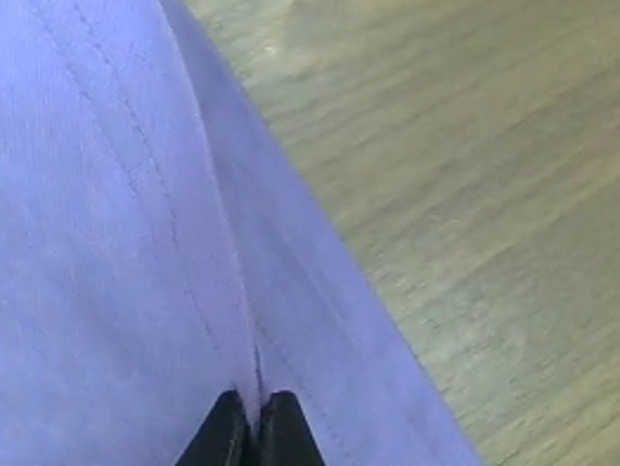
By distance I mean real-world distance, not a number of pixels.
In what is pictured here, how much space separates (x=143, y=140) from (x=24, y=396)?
5.1cm

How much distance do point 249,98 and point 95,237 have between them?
3.8 centimetres

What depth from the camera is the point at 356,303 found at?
178 millimetres

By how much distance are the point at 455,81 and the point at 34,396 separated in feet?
0.320

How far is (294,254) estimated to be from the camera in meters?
0.176

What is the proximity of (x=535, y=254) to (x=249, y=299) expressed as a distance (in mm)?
57

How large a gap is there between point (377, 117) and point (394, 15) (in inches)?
0.74

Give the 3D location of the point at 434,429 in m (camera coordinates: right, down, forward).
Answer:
(0.025, 0.039, 0.184)

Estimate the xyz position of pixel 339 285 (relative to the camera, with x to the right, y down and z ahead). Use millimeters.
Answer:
(6, 10, 178)

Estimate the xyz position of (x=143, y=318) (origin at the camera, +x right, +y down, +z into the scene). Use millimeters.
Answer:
(-30, 16, 168)

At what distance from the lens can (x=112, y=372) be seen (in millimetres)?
167

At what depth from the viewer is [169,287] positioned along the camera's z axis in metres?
0.169

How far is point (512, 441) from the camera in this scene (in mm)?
187

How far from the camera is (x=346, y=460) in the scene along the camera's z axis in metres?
0.182

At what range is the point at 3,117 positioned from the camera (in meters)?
0.159

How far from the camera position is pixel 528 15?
180 mm

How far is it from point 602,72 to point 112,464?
0.394 feet

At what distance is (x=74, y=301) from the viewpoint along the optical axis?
0.165 metres
